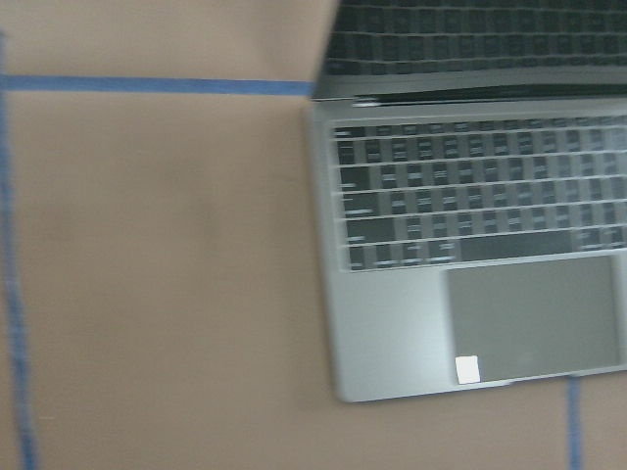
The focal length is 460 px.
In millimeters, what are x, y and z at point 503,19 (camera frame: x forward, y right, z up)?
(302, 126, 145)

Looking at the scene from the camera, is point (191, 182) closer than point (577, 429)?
Yes

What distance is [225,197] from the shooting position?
12.65 inches

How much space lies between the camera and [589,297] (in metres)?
0.340

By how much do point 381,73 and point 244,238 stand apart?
0.147m

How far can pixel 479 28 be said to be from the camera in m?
0.303

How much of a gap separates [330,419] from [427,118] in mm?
228

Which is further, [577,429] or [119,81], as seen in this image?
[577,429]

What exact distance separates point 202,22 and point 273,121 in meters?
0.085

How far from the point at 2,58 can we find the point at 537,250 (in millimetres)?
399

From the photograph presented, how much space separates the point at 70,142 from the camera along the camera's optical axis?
31.2 centimetres

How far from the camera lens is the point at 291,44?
0.324 m

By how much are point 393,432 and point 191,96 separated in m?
0.281

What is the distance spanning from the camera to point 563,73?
0.321 meters

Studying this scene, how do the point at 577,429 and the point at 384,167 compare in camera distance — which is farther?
the point at 577,429

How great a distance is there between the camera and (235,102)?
32.1cm

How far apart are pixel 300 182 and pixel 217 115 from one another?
0.244 ft

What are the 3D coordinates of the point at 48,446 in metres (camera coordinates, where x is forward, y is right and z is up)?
(0.313, -0.184, -0.144)

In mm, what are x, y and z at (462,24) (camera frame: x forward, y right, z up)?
(300, 98, 140)

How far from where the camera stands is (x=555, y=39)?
31.1 centimetres

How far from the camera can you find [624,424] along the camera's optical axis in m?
0.349
